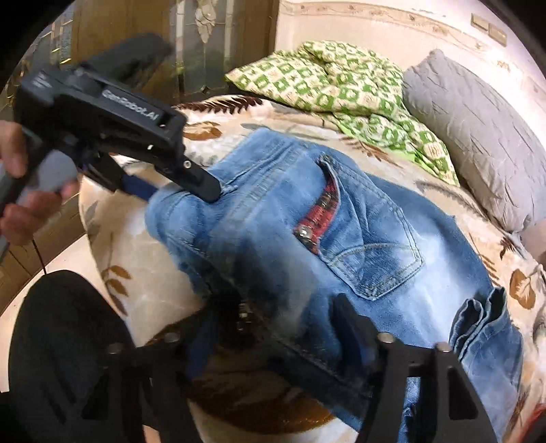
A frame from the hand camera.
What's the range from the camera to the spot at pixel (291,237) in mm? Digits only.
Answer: 125
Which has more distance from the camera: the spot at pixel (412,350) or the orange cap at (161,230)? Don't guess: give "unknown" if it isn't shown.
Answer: unknown
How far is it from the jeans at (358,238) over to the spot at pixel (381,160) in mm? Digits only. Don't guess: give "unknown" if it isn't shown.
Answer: 293
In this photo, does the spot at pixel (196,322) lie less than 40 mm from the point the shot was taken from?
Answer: No
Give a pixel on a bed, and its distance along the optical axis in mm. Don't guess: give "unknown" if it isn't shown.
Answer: (218,112), 419 mm
